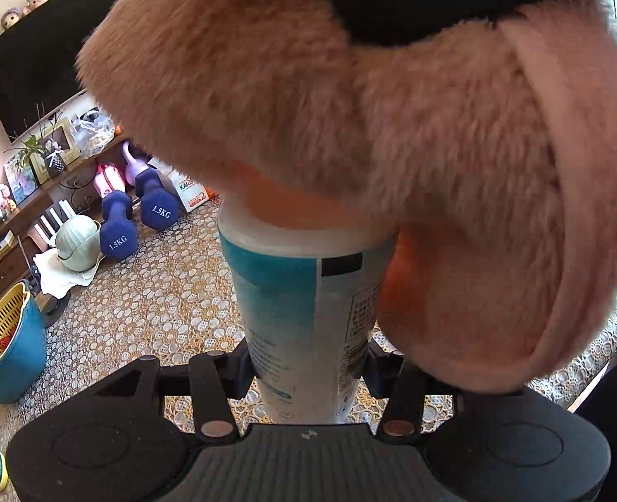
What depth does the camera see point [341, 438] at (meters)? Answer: ~0.056 meters.
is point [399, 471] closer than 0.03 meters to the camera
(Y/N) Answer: N.
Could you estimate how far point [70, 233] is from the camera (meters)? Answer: ~0.374 meters.
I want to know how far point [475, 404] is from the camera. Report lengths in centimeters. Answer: ~6.2 centimeters.
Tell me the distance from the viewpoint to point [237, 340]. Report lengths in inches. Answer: ~10.4 inches.
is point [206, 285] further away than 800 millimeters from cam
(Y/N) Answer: N.
